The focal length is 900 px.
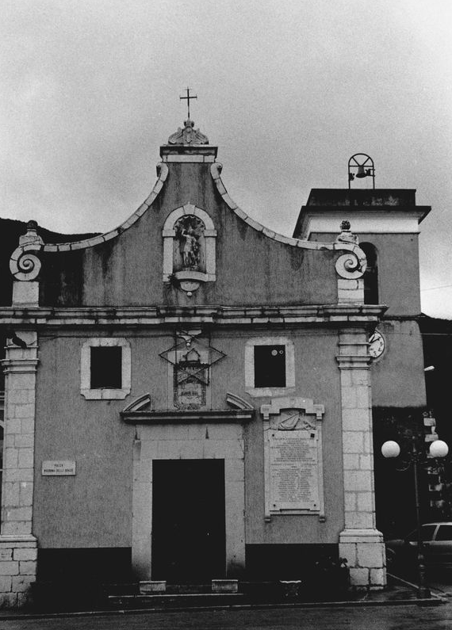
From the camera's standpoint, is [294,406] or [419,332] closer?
[294,406]

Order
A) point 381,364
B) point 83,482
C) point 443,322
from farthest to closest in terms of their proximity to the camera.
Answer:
point 443,322 > point 381,364 > point 83,482

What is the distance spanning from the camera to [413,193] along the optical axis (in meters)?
33.7

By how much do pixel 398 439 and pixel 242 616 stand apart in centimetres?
1564

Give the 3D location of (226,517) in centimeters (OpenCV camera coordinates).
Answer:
(1, 477, 2118)

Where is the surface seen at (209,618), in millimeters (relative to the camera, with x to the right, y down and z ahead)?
(-316, 5899, 17496)

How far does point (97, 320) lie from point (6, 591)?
6573 millimetres

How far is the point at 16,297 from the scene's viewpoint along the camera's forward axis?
865 inches

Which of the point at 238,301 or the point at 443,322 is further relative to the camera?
the point at 443,322

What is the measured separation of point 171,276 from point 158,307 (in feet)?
3.14

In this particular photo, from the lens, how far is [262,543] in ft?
69.1

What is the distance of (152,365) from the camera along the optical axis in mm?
21859

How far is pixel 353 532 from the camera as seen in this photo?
2101 cm

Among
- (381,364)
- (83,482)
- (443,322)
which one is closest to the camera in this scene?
(83,482)

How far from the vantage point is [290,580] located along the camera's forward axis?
20.7 meters

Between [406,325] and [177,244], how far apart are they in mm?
13115

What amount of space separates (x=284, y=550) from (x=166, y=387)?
4.73 m

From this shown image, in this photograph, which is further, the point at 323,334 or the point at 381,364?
the point at 381,364

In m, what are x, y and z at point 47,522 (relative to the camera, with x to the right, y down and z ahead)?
(-4.19, 4.87, 21.11)

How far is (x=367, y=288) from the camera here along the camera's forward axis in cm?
3243

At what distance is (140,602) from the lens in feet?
65.1

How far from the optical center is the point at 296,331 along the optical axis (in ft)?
72.3

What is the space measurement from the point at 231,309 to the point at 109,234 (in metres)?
3.58
